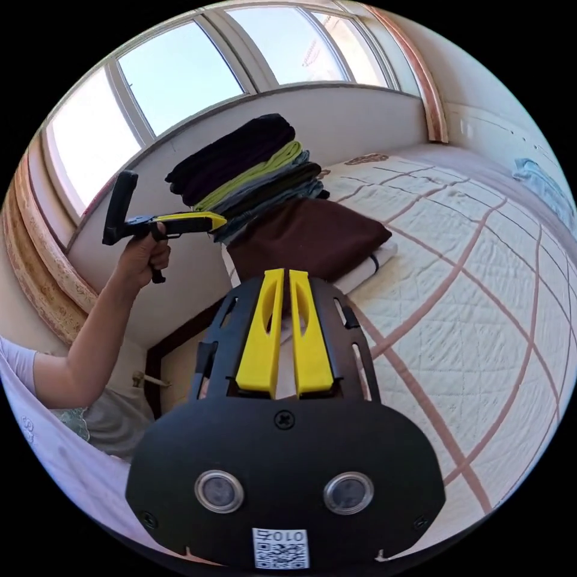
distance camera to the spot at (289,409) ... 47 millimeters
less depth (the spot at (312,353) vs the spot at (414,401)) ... the spot at (312,353)
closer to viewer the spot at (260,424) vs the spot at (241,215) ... the spot at (260,424)
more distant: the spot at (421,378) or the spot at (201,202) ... the spot at (201,202)
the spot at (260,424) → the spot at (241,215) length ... 412 millimeters
